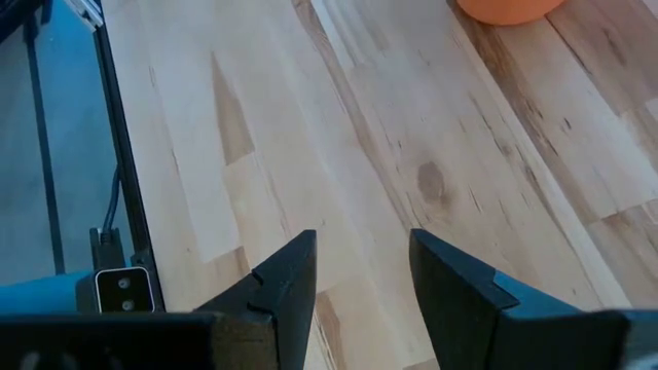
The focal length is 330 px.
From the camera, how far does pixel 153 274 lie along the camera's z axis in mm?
297

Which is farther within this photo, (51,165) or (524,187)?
(51,165)

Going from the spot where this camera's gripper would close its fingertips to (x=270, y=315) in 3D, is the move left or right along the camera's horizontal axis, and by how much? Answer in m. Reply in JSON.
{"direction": "left", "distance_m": 0.022}

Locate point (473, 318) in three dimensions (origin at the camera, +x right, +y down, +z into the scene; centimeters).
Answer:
(2.8, 2.7, 6.7)

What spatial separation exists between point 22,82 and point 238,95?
255.5 centimetres

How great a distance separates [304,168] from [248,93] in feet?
0.301

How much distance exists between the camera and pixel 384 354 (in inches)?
8.61

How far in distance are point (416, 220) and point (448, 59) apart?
114mm

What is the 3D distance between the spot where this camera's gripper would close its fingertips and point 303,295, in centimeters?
3.5

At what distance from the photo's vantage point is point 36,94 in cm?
192.4

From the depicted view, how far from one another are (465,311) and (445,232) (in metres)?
0.152

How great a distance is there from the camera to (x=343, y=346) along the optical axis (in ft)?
0.751

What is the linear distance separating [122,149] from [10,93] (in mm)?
2520

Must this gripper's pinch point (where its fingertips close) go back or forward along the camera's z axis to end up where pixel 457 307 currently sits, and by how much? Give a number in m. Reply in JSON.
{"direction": "back", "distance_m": 0.035}

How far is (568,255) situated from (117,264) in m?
0.333

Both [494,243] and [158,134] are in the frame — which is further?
[158,134]

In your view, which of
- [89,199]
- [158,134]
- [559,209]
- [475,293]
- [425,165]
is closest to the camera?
[475,293]

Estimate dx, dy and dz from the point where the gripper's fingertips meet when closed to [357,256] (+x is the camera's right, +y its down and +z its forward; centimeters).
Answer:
(0.4, 3.1, 12.6)

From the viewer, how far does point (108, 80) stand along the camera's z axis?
36.9 centimetres

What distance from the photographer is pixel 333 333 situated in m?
0.233

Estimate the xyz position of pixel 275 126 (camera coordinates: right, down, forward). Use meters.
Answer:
(-0.051, -0.049, 0.277)

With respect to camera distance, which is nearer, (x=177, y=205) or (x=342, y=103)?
(x=342, y=103)

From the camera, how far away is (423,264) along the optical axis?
92mm

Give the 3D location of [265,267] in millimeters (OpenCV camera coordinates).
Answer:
(-16, 19, 77)

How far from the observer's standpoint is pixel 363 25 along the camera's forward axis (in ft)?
0.855

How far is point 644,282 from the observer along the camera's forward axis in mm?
176

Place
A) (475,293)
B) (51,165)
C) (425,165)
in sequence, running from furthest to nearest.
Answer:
(51,165) > (425,165) > (475,293)
